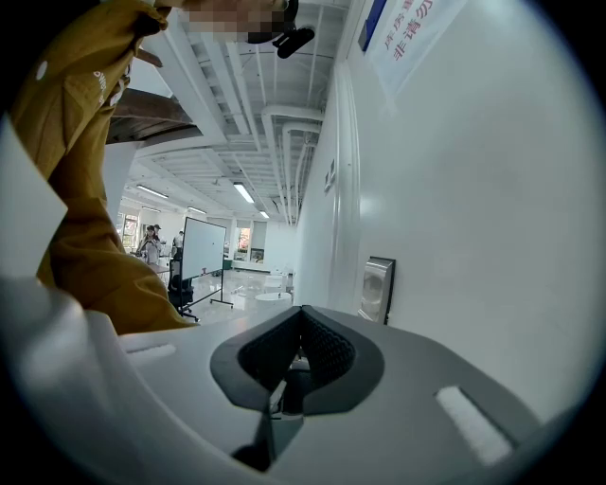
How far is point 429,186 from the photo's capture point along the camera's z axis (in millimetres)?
132

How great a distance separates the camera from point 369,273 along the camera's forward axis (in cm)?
25.0

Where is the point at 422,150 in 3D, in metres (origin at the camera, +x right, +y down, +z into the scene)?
(0.153, -0.116, 0.135)

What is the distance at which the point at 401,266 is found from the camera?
0.174m

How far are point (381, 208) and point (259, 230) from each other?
2.587m

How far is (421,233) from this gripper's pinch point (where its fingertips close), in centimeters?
16.5

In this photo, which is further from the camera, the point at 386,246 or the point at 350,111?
the point at 350,111

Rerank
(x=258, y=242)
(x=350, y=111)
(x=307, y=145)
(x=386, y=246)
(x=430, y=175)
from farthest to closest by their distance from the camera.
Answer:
(x=258, y=242) > (x=307, y=145) > (x=350, y=111) > (x=386, y=246) > (x=430, y=175)

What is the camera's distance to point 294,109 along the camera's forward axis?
3.331 feet

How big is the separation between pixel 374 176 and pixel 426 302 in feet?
0.793

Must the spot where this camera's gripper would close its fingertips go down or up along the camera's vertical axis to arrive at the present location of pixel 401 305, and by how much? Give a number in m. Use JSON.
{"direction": "down", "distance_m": 0.036}

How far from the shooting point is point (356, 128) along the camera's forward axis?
346 mm

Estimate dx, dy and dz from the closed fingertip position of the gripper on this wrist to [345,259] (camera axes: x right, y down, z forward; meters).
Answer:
(0.114, -0.002, 0.257)

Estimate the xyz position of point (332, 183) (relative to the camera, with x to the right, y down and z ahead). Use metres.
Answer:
(0.121, -0.237, 0.575)

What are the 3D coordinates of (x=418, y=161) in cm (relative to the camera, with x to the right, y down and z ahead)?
(15.2, -10.3, 14.5)

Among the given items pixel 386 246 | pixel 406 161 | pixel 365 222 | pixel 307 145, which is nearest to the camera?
pixel 406 161

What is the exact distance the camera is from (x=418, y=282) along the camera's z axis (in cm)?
14.0

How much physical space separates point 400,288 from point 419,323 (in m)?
0.055

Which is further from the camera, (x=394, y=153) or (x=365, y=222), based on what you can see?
(x=365, y=222)

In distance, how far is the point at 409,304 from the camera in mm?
148

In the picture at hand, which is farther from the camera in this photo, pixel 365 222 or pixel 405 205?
pixel 365 222

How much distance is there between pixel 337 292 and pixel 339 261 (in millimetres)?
85

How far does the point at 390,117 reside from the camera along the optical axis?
0.624 feet

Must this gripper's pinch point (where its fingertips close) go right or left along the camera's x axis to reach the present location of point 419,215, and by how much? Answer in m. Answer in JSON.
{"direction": "right", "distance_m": 0.151}

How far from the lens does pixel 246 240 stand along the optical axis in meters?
2.596

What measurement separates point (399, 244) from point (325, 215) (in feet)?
1.625

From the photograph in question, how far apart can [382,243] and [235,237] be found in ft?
9.076
